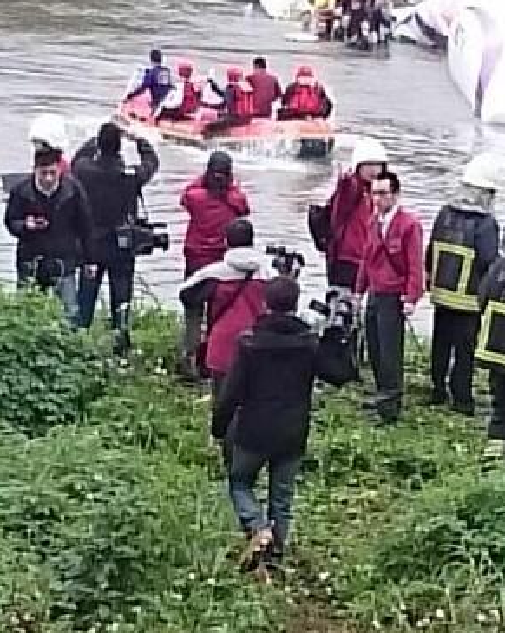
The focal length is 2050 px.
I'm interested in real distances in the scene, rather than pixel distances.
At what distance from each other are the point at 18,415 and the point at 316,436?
5.52 feet

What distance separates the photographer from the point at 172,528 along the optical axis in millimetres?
9127

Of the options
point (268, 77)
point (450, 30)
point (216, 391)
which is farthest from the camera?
point (450, 30)

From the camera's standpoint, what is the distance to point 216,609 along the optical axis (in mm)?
8487

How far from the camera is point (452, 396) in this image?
12685mm

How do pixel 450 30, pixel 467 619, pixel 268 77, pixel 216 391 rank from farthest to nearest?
1. pixel 450 30
2. pixel 268 77
3. pixel 216 391
4. pixel 467 619

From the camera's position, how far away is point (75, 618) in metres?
8.16

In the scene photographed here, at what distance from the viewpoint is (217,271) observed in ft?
35.4

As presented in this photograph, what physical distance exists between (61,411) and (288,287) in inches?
92.9

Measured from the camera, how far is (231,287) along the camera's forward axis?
10.6 meters

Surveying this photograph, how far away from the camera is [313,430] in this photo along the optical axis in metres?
11.7

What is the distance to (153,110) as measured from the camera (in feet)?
76.0

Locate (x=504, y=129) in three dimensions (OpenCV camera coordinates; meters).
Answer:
(3.03, -2.25, 24.54)

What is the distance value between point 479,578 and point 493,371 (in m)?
2.46

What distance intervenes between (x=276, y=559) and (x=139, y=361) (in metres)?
3.70

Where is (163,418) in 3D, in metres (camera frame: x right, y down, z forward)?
(-0.49, 0.56, 11.50)

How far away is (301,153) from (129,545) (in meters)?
14.0

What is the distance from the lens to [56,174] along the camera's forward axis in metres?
12.9

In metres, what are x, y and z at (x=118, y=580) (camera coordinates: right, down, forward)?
(-0.54, 1.07, 8.51)

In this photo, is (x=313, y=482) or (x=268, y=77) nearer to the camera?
(x=313, y=482)

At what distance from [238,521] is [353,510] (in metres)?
1.05

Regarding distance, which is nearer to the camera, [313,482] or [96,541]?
[96,541]

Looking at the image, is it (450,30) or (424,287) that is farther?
(450,30)
